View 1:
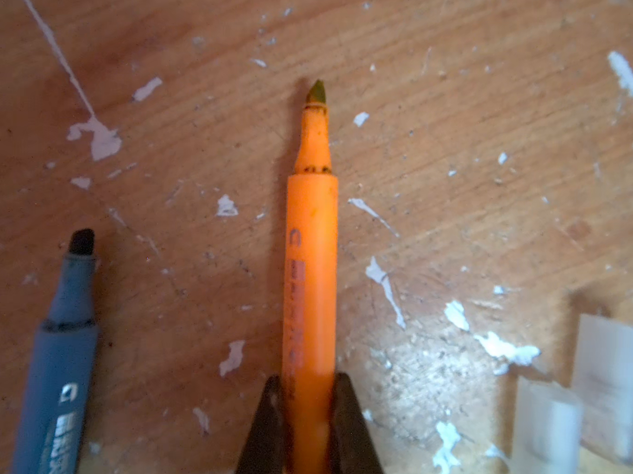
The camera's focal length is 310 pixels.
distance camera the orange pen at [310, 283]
3.4 in
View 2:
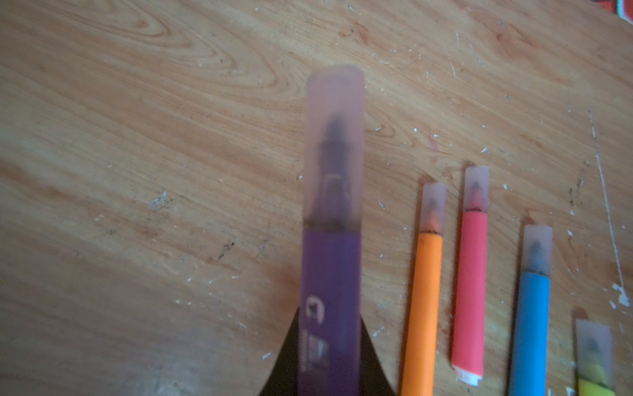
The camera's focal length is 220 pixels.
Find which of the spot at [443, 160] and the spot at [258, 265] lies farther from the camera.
the spot at [443, 160]
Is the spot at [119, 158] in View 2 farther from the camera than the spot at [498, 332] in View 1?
yes
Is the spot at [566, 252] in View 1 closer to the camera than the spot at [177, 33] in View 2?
yes
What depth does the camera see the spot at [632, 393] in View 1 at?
3.8 in
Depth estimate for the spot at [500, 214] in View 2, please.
7.0 in
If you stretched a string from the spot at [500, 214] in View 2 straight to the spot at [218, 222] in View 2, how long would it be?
8.2 in
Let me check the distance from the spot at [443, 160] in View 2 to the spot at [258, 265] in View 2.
6.2 in
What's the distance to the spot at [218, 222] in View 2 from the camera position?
5.4 in
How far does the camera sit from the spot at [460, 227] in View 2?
6.5 in
